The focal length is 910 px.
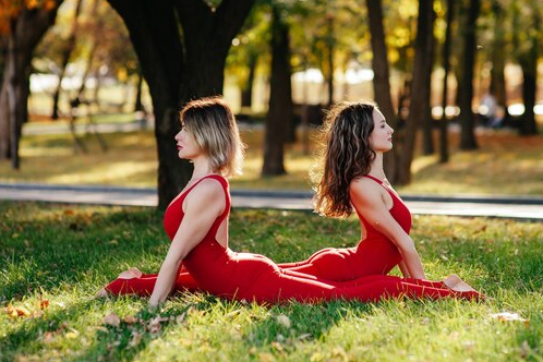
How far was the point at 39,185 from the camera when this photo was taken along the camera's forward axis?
54.9ft

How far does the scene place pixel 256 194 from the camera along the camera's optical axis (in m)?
15.1

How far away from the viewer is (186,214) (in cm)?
611

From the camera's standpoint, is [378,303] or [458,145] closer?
[378,303]

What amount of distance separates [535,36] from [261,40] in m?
11.2

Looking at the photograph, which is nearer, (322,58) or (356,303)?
(356,303)

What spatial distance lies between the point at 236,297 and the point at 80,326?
110 centimetres

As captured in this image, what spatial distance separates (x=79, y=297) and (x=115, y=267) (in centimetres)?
121

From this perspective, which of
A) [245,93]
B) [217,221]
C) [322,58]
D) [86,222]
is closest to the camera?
[217,221]

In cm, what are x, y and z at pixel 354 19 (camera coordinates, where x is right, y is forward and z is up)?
(235, 2563, 456)

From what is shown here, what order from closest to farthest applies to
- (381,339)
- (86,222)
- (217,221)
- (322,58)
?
(381,339) < (217,221) < (86,222) < (322,58)

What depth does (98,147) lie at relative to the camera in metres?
30.0

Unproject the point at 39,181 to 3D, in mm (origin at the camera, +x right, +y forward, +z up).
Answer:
(-4818, 19145, -10)

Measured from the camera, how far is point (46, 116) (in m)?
49.3

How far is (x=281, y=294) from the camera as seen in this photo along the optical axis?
6098 mm

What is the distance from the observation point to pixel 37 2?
13114 millimetres

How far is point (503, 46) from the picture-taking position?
2962 centimetres

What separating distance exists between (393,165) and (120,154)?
480 inches

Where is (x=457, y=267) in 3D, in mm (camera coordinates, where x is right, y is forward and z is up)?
(1550, 7596, -723)

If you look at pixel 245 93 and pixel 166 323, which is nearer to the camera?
pixel 166 323

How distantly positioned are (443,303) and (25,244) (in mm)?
4926

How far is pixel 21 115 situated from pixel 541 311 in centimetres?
1834

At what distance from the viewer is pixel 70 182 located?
19.0 meters
